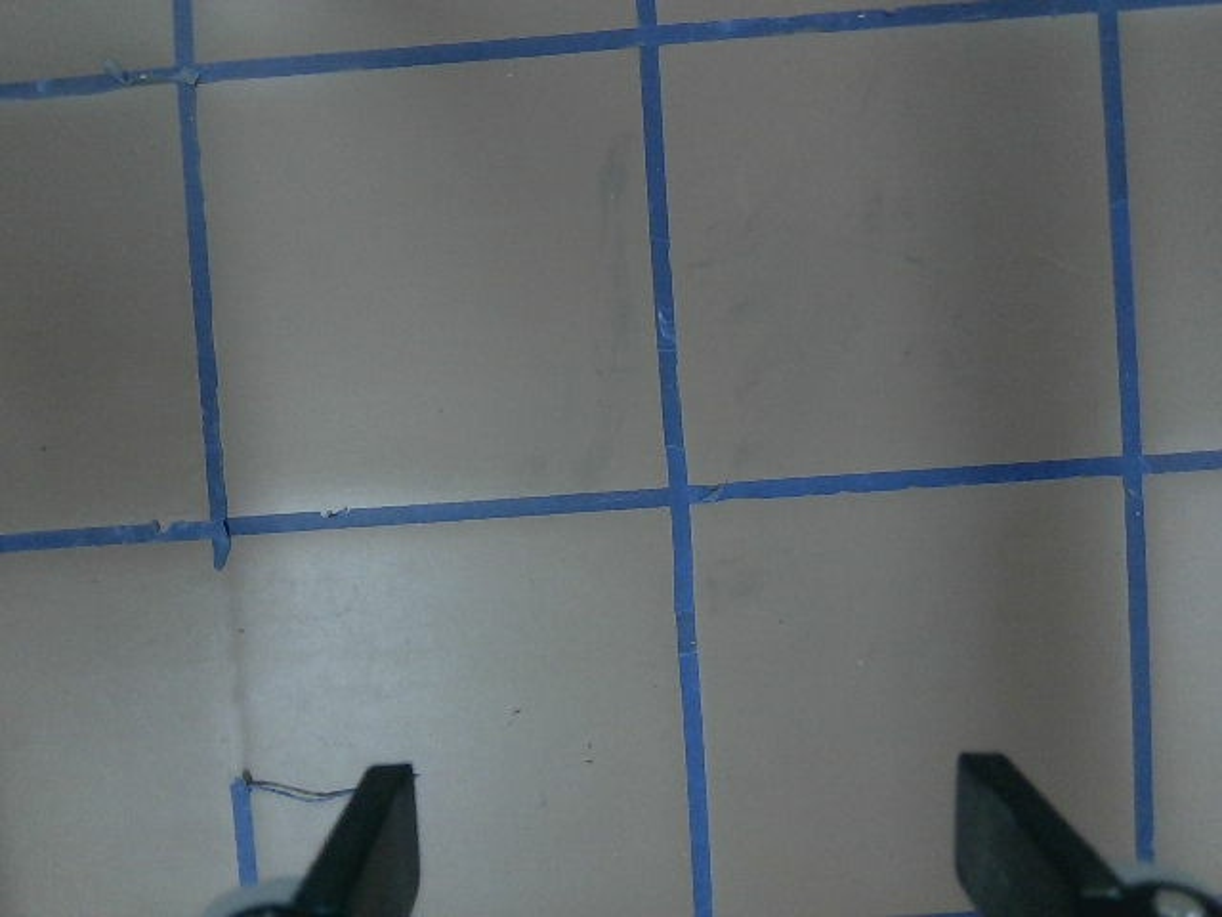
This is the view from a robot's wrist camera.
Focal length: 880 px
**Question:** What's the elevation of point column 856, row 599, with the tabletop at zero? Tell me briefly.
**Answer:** It's 0.0 inches up.

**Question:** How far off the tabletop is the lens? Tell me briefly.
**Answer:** The camera is at 18.3 inches.

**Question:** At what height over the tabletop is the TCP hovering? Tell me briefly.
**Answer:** The tips are 12.2 inches up.

